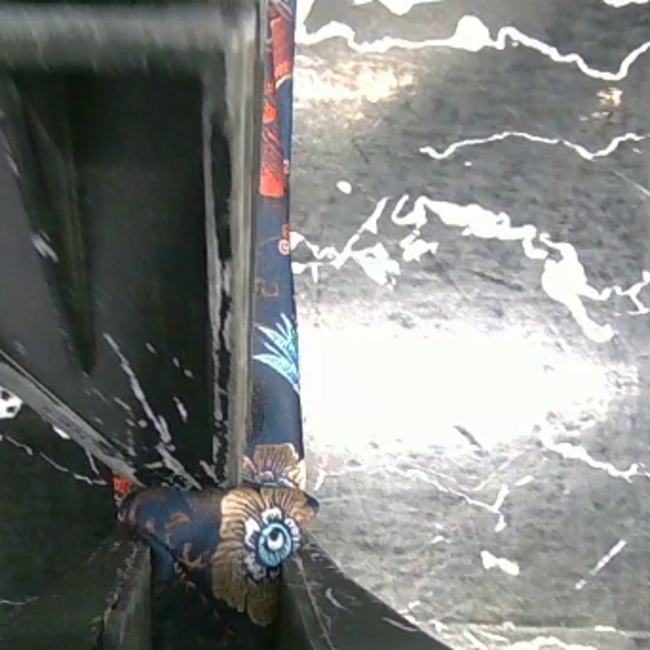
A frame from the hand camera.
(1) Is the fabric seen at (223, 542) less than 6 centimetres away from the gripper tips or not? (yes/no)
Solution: Yes
